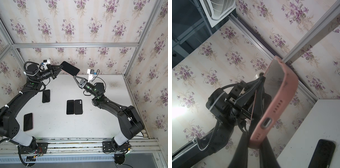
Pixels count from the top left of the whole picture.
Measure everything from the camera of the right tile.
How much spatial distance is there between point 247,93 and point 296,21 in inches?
19.62

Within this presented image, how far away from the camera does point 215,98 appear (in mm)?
287

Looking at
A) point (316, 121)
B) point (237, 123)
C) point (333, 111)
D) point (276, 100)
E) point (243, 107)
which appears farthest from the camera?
point (316, 121)

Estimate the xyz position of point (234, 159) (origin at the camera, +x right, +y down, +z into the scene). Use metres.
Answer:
(-0.014, 0.046, 0.061)

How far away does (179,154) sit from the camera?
285 mm

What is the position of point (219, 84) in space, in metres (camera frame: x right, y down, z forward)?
(-0.281, 0.002, 0.711)

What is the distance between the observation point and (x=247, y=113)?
0.723ft

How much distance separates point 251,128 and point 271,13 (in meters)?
0.663

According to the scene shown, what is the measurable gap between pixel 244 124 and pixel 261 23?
664 millimetres

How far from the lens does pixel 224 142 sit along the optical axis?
274 mm

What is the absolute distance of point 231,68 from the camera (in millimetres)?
742

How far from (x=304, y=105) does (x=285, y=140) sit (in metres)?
0.293

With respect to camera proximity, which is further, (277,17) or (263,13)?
(263,13)

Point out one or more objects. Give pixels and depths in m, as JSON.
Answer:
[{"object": "charging port", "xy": [266, 123], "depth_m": 0.071}]

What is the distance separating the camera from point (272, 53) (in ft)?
2.557

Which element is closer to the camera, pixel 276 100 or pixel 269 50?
pixel 276 100

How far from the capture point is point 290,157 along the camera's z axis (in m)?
0.544

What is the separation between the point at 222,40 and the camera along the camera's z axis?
2.490ft
